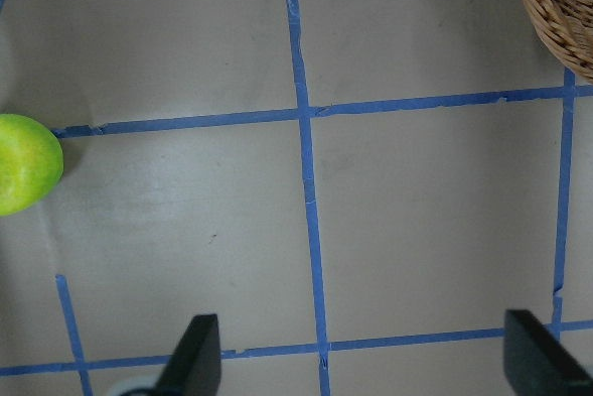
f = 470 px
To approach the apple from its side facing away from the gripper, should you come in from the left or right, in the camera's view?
Left
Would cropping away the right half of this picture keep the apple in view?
Yes
